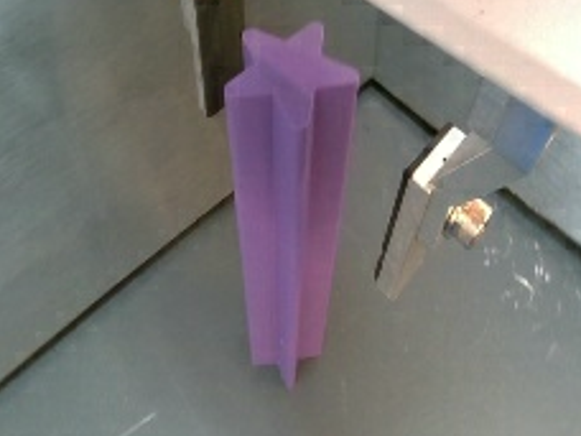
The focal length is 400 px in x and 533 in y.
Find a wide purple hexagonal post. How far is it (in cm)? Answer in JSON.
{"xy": [291, 113], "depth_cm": 12.1}
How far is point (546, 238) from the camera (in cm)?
28.5
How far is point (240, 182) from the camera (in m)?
0.148
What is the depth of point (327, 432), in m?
0.226
